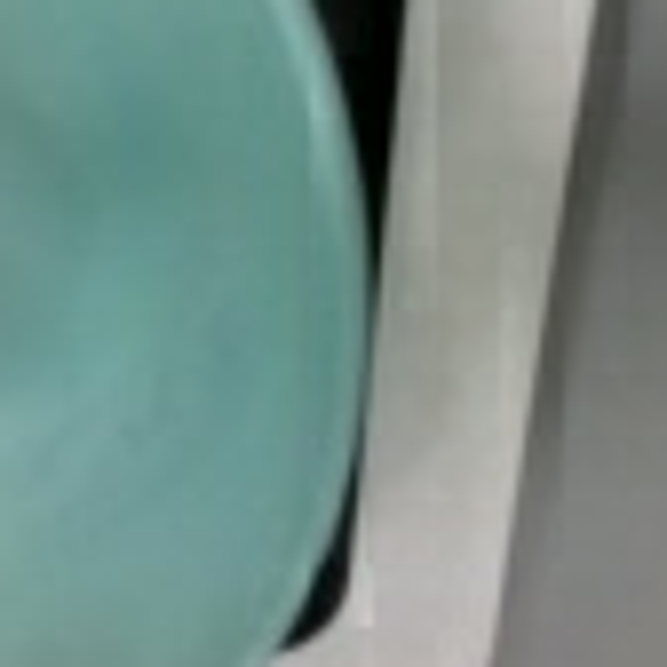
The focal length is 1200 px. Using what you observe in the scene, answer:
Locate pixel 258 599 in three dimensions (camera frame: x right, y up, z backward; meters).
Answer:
(-0.007, -0.023, -0.105)

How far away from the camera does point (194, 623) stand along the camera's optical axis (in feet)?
0.376

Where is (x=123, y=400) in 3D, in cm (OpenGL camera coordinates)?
(-2.4, -0.8, -14.1)

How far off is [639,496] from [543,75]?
8.0cm

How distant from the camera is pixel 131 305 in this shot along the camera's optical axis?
13.9 cm

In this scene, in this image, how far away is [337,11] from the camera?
12.9cm

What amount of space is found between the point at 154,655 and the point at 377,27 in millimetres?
69

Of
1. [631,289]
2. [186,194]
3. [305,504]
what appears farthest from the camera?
[631,289]

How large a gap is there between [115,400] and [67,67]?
38 mm

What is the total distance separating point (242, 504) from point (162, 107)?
4.2 centimetres

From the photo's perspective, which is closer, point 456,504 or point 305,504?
point 305,504

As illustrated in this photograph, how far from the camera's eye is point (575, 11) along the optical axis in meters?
0.125

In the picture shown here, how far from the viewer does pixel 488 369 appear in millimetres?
142

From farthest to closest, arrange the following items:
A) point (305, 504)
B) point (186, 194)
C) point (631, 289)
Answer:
point (631, 289)
point (186, 194)
point (305, 504)

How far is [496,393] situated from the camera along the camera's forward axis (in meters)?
0.143

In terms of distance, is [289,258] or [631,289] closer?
[289,258]

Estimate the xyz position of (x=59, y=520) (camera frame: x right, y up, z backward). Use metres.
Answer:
(-0.032, -0.022, -0.142)

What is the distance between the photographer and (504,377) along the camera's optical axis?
142 mm

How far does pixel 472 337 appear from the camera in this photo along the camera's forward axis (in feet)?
0.462

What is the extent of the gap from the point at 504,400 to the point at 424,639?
3.7 cm

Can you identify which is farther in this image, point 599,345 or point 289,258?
point 599,345

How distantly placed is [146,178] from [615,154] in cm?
6.6

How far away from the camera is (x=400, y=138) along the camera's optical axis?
0.437 ft
